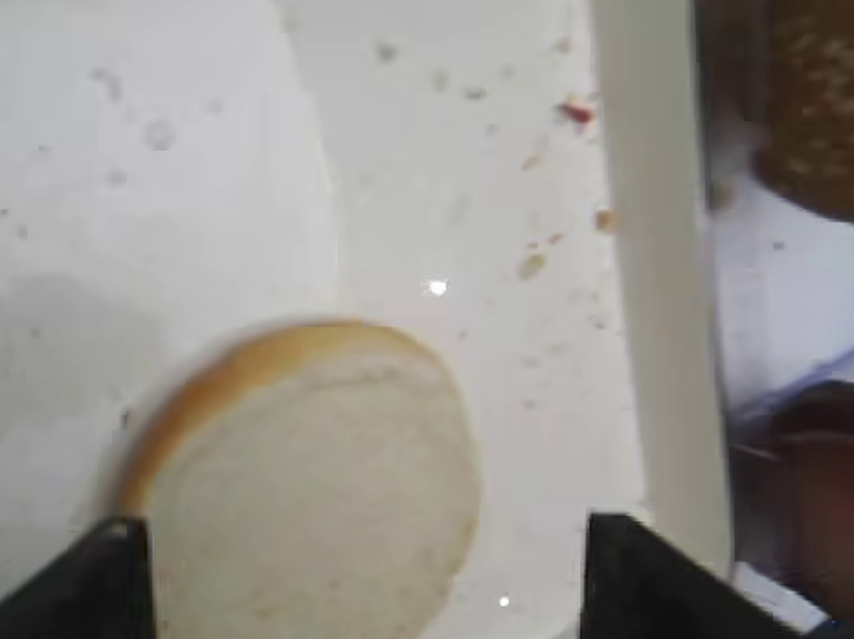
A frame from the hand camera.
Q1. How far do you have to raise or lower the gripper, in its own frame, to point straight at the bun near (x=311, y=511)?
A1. 4.2 cm down

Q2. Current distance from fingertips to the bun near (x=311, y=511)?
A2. about 10.0 cm

